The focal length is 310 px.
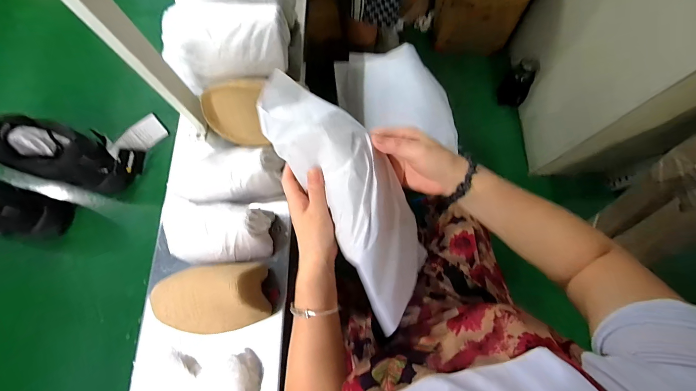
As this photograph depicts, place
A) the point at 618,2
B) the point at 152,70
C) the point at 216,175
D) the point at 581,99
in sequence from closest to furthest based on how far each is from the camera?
the point at 152,70 < the point at 216,175 < the point at 618,2 < the point at 581,99

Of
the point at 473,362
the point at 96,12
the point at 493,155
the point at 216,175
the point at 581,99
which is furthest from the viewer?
the point at 493,155

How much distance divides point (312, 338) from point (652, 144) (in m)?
1.232

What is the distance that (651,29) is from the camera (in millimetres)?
791

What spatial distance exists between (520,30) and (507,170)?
0.568 m

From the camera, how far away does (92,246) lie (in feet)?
1.883

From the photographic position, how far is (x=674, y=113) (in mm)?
845

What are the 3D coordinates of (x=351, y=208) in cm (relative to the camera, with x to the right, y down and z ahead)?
(0.4, 1.5, 35.2)

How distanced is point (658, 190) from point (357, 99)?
891 mm

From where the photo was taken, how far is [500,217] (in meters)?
0.385

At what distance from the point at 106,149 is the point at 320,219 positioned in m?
0.441

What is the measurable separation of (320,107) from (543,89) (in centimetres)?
122.4

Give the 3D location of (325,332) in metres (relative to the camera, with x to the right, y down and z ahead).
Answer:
(-0.028, 0.175, 0.393)

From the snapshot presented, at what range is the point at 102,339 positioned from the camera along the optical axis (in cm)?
52.0

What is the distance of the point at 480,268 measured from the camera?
26.11 inches

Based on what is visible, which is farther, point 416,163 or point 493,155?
point 493,155

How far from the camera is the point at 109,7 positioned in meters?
0.367

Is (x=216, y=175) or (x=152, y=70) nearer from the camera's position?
(x=152, y=70)

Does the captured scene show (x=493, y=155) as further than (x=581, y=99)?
Yes

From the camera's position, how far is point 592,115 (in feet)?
3.571

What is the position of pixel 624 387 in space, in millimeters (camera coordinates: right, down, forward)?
(194, 135, 217)

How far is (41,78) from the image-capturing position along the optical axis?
0.700m

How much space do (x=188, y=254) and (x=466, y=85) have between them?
4.195ft
